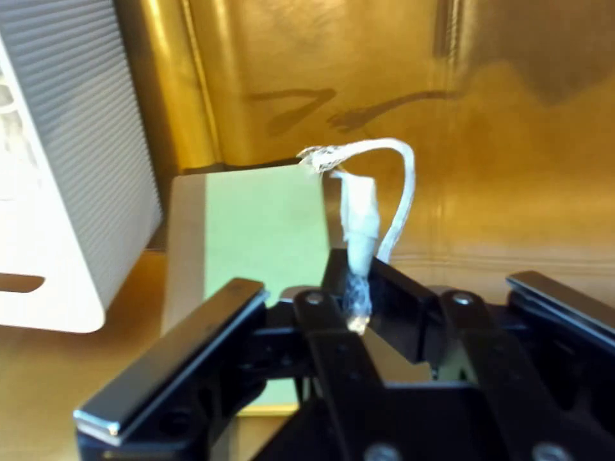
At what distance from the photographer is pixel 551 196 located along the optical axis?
1.496 feet

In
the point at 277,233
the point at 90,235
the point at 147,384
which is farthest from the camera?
the point at 277,233

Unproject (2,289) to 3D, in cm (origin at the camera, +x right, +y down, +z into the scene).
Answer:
(-28.8, 5.6, 42.4)

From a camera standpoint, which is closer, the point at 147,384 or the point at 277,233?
the point at 147,384

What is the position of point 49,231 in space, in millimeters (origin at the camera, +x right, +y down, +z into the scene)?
(-279, 1, 487)

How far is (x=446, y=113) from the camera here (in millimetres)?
429

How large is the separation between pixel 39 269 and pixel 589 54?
1.696 ft

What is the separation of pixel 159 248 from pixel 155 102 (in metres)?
0.148

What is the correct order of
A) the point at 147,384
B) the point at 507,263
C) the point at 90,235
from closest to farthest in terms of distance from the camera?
the point at 147,384, the point at 90,235, the point at 507,263

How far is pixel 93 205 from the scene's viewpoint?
351mm

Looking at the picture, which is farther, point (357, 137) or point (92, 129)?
point (357, 137)

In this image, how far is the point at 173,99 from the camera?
0.434m

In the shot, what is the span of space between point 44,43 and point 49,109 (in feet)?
0.137

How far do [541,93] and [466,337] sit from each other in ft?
1.233

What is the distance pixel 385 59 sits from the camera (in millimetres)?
412

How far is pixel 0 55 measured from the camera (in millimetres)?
259

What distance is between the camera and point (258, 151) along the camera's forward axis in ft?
1.516

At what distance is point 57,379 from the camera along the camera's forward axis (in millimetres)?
402

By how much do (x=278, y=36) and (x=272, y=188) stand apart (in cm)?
13.3

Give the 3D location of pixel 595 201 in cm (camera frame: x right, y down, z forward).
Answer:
(26.3, -2.7, 45.3)

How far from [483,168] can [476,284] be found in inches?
4.43

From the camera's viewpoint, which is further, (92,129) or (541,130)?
(541,130)

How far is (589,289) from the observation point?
45.9cm
